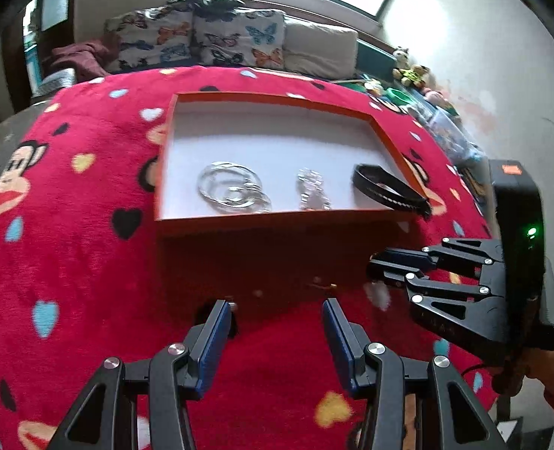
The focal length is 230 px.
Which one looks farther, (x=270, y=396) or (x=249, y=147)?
(x=249, y=147)

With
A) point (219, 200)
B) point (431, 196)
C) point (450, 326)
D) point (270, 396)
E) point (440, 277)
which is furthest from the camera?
point (431, 196)

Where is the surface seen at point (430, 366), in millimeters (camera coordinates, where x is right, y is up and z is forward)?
(57, -51, 59)

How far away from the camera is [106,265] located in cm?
14.6

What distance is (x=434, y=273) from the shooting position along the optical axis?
22.7 cm

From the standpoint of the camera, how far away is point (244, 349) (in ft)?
0.469

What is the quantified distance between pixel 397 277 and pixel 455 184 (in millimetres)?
386

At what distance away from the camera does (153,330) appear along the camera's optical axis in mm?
133

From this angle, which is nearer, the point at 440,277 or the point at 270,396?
the point at 270,396

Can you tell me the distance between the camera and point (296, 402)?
0.420ft

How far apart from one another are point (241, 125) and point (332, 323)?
24.9 cm

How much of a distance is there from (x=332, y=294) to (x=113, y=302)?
0.573 feet

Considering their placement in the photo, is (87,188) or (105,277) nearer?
(105,277)

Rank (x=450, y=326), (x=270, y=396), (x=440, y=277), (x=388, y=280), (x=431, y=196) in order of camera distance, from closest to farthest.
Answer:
(x=450, y=326) → (x=270, y=396) → (x=388, y=280) → (x=440, y=277) → (x=431, y=196)

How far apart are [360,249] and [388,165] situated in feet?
0.553

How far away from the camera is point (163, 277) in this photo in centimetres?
15.6

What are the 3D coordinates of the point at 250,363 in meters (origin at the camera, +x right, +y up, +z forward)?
(-0.018, -0.095, 0.138)

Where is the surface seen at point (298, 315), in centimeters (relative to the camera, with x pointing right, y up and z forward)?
(1.7, -6.9, 16.6)

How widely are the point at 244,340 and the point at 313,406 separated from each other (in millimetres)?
73

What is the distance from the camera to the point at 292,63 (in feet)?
4.245

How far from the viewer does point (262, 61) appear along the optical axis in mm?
1185

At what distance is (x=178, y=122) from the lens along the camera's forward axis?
0.795 feet

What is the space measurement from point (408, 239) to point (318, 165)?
13.8 centimetres
